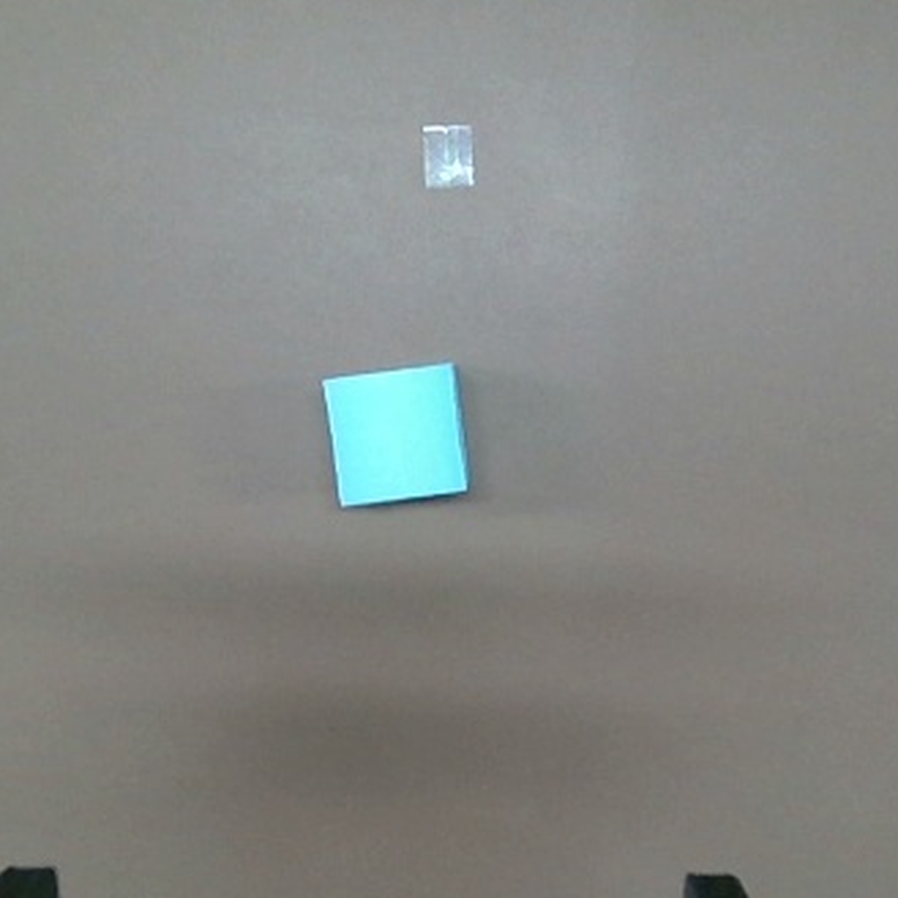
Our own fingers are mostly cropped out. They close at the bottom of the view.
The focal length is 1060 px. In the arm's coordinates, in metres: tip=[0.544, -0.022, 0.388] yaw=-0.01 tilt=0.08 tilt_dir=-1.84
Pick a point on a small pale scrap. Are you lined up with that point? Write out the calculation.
Small pale scrap: pixel (446, 154)
Where the gripper would land: (437, 491)
Error right in the image ~ 0.007 m
Error up in the image ~ 0.170 m
Image right, in the arm's axes = (cos(yaw), sin(yaw)) = (cos(-0.01), sin(-0.01)) = (1.000, -0.010)
Image up, in the arm's axes = (-sin(yaw), cos(yaw)) = (0.010, 1.000)
Move = error right * image right + error up * image up = 0.007 * (1.000, -0.010) + 0.170 * (0.010, 1.000) = (0.009, 0.170) m
Goal = tip + move = (0.544, -0.022) + (0.009, 0.170) = (0.553, 0.148) m
Distance to move = sqrt(0.009**2 + 0.170**2) = 0.170 m
Lined up (within 0.02 m)? 0.170 >= 0.02, so no
